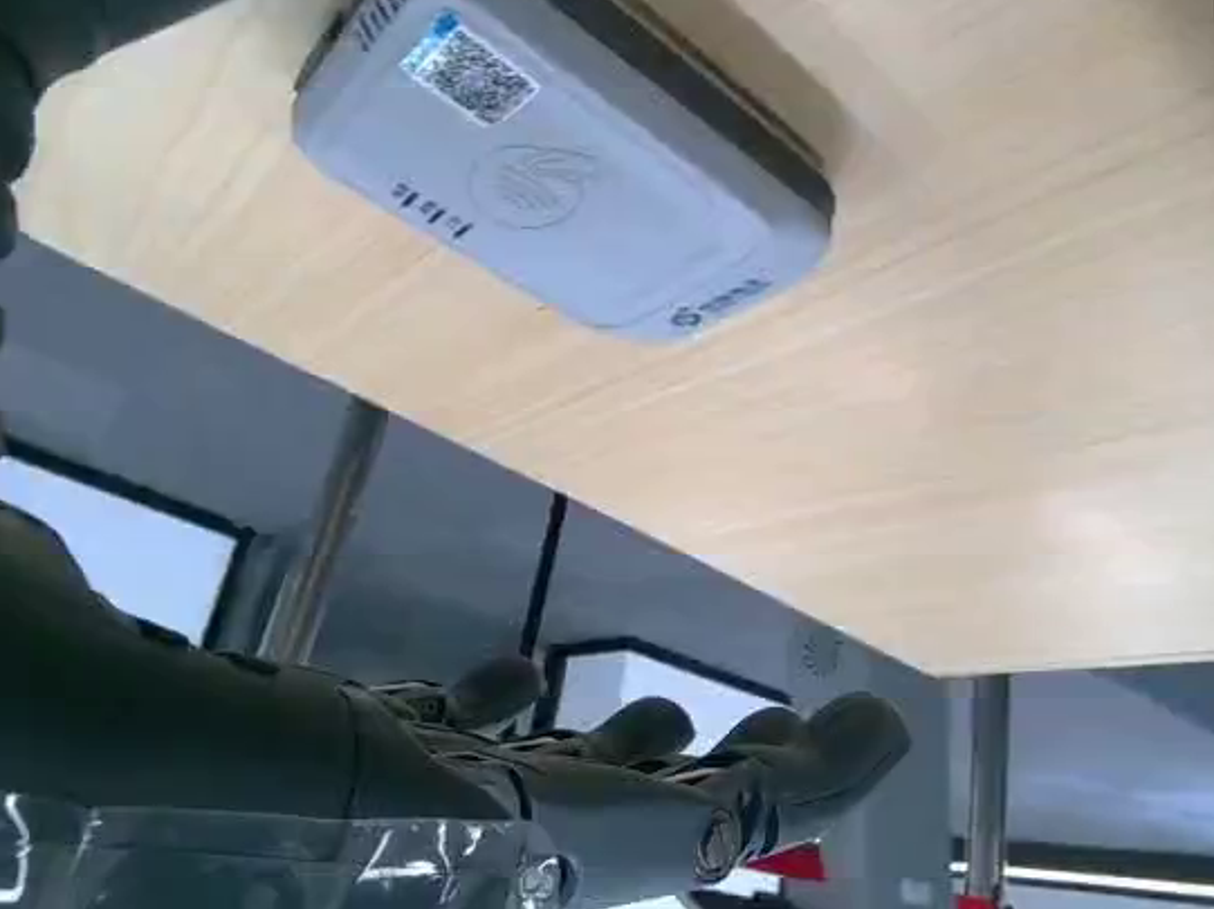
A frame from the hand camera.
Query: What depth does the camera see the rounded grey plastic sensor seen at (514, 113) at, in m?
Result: 0.216
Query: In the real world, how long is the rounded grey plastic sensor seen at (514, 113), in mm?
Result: 122
